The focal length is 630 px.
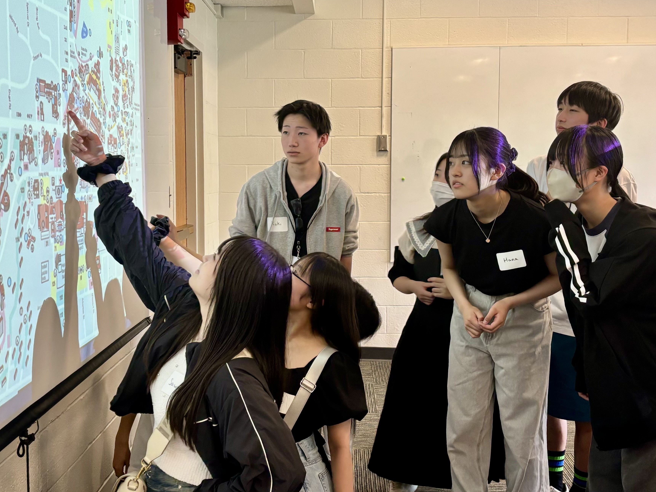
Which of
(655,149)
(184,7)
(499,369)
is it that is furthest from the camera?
(655,149)

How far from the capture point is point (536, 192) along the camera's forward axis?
2.17m

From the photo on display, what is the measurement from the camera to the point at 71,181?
5.09 ft

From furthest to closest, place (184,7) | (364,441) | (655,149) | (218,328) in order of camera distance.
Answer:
1. (655,149)
2. (364,441)
3. (184,7)
4. (218,328)

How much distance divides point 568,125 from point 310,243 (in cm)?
111

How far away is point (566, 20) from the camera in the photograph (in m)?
4.41

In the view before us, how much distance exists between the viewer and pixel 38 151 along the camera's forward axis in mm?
1371

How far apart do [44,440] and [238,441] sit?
880 mm

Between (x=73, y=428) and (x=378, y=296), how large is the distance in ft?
9.66

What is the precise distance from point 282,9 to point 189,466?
380cm

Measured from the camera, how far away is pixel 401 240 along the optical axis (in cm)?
259

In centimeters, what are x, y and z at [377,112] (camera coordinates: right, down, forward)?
(35, -96, 448)

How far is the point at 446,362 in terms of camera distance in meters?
2.40

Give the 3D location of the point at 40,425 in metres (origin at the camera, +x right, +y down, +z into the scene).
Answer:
(-0.79, 0.49, 1.71)

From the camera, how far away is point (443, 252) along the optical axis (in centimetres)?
219

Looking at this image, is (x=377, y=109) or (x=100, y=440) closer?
(x=100, y=440)

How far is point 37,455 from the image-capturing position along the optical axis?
1.70 m

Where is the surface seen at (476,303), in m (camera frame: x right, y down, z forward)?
(0.49, 0.19, 2.11)

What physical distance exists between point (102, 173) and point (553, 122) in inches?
142

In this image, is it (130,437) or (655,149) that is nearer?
(130,437)

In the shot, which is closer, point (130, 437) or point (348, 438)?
point (348, 438)

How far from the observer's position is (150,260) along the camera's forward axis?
1592 mm

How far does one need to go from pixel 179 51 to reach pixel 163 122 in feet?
4.52
